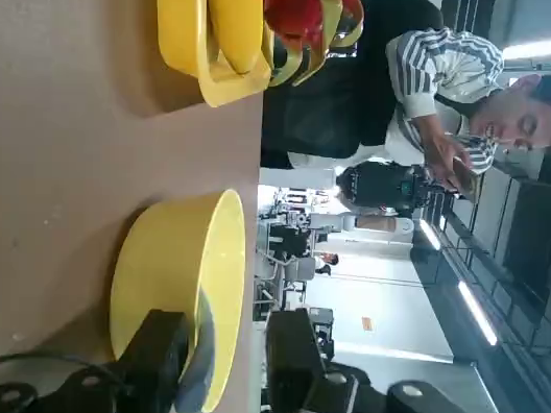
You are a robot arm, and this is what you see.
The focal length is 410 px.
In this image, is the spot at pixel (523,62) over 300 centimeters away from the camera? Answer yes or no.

Yes

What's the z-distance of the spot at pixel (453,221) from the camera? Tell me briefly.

Maybe 661 centimeters.

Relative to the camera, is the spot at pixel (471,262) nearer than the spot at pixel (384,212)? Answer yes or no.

No

